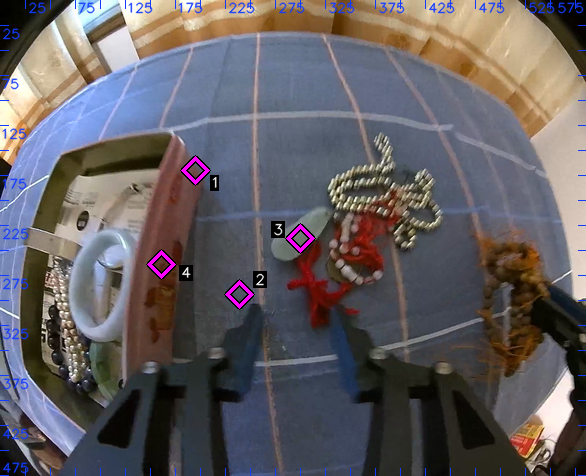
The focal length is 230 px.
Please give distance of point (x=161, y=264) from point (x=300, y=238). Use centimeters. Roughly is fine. 8 centimeters
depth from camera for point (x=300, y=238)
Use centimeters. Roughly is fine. 13 centimeters
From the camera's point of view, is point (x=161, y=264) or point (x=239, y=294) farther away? point (x=239, y=294)
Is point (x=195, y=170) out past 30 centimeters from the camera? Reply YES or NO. NO
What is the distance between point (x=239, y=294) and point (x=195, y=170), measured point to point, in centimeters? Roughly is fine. 9 centimeters
